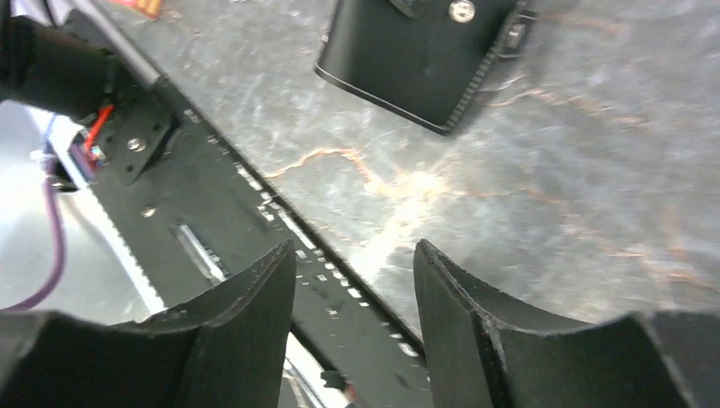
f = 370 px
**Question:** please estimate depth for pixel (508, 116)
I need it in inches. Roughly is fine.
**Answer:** 7in

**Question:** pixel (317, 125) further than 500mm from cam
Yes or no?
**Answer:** No

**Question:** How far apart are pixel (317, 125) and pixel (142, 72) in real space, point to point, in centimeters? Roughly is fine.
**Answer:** 18cm

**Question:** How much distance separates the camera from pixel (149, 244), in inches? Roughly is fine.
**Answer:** 11in

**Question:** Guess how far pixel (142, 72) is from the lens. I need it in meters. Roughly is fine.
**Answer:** 0.30m

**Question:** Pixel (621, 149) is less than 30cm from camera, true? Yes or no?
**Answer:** Yes

